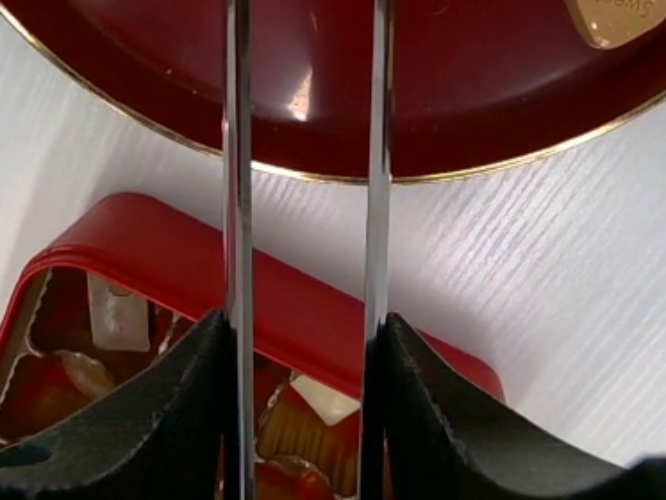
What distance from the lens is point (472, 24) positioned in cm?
22.5

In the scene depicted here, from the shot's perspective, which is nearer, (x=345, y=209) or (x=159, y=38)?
(x=159, y=38)

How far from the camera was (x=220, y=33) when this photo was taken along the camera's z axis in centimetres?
23.2

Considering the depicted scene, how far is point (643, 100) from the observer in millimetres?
210

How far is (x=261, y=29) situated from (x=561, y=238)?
13.0 centimetres

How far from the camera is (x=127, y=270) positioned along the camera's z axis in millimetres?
215

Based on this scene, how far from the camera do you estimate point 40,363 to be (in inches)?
9.67

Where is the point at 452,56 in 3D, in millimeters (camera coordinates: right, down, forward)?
(39, -63, 229)

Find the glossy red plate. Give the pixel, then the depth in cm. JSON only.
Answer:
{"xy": [493, 77], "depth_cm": 23.0}

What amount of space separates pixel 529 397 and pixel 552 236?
7.0 centimetres

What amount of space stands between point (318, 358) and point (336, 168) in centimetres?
6.1

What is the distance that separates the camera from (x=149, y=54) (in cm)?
23.5

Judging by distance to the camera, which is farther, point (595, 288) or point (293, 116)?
point (595, 288)

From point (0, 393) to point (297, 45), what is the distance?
6.25 inches

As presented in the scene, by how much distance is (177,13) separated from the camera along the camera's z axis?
0.755ft

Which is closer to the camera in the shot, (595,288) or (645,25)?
(645,25)

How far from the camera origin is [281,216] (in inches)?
10.30

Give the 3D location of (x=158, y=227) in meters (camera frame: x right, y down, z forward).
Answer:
(-0.062, -0.008, 0.245)
